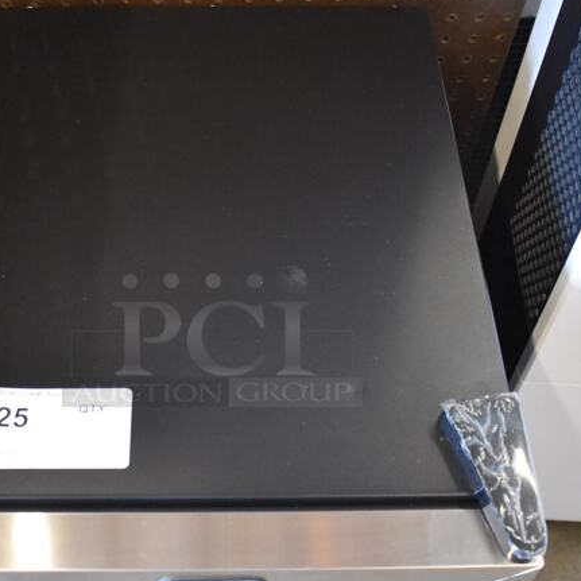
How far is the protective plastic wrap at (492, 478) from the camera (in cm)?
48.8
